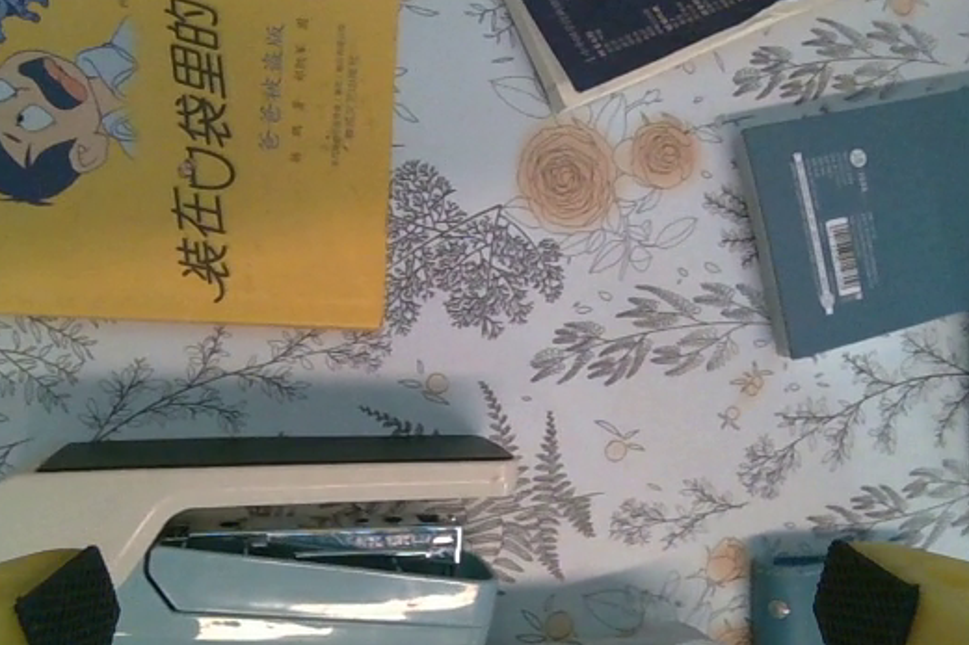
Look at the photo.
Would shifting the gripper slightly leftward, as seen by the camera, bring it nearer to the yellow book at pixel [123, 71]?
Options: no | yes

yes

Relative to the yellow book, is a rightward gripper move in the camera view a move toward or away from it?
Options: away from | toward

away from

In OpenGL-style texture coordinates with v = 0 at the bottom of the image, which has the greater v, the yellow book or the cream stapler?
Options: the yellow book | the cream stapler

the yellow book

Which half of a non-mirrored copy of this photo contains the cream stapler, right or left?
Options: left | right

left

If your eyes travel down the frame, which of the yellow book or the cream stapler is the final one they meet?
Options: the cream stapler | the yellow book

the cream stapler

